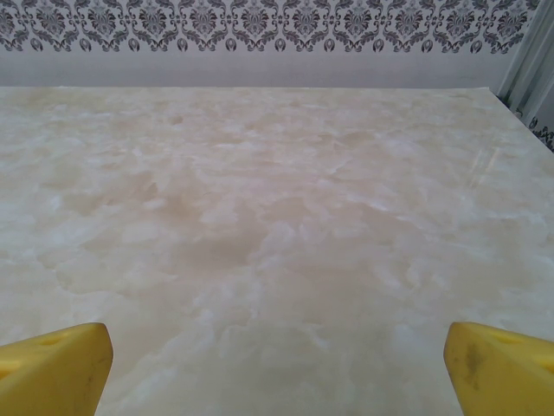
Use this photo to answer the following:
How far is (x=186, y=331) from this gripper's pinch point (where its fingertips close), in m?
0.12

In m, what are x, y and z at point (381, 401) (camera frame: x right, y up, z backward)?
(0.051, -0.094, -0.166)

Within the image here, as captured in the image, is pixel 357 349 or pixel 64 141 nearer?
pixel 357 349

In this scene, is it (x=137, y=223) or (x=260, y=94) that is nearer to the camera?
(x=137, y=223)

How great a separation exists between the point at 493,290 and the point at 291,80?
33.6 centimetres

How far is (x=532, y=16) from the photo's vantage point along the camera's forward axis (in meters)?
0.39

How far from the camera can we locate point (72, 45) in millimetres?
414

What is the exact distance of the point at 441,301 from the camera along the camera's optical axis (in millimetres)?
207

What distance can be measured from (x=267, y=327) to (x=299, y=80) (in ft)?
1.12

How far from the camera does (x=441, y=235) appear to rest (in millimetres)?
246

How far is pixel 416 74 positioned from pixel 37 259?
17.63 inches

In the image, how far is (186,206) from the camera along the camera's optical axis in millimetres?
266

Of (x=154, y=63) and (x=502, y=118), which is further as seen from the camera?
(x=154, y=63)

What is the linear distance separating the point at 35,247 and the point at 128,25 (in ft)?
0.97

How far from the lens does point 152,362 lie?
0.18 metres

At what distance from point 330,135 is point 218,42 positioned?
0.631ft

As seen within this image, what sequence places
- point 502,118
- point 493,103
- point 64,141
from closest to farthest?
1. point 64,141
2. point 502,118
3. point 493,103

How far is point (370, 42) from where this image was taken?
410mm

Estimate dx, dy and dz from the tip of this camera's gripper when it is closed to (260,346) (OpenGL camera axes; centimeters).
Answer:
(-1.0, -3.9, -9.3)

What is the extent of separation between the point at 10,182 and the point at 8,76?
243 millimetres

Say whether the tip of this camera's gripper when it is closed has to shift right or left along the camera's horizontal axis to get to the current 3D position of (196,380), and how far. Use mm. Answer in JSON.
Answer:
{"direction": "left", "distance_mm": 42}

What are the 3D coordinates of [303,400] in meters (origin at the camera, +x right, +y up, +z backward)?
(0.013, -0.093, -0.166)

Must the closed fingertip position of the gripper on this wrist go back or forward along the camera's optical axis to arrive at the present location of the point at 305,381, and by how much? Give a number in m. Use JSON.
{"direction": "forward", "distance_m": 0.080}

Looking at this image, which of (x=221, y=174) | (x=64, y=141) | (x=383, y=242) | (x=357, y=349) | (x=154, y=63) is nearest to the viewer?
(x=357, y=349)

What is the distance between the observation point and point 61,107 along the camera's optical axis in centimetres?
38.3

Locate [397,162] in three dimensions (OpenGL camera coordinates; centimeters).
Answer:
(11.0, 4.5, -31.0)

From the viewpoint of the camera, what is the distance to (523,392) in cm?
6.7
